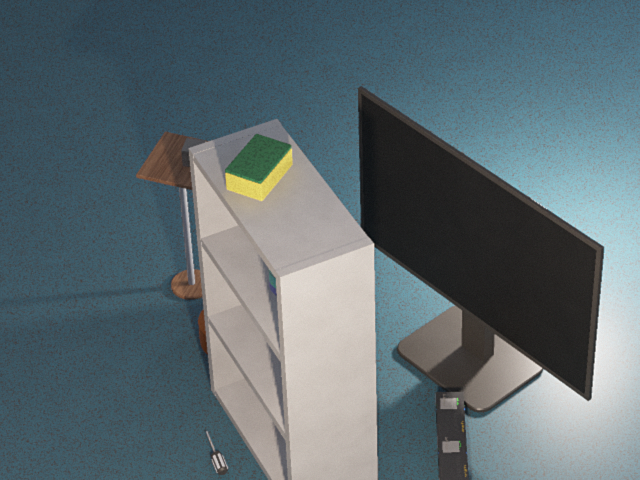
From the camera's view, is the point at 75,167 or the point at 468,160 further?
the point at 75,167

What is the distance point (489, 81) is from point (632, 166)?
0.375 meters

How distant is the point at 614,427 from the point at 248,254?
70.1 centimetres

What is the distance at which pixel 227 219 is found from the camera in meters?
3.311

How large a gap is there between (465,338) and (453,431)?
22.2cm

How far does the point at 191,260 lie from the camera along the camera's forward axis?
12.178 ft

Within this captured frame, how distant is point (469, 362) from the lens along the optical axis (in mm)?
3584

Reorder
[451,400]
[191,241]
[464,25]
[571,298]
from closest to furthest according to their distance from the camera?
[571,298]
[451,400]
[191,241]
[464,25]

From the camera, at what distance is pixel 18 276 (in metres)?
3.793

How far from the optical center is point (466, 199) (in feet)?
11.038

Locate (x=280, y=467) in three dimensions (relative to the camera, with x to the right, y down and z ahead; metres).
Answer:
(-0.065, 0.374, 3.411)

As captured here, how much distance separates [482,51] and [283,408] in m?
1.240

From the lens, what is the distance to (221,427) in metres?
3.502

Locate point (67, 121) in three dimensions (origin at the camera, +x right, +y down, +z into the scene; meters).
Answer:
(-0.502, -0.235, 4.122)

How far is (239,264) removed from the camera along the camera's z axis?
10.702 ft

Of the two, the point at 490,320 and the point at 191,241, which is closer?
the point at 490,320

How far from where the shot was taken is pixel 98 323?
3.696 m
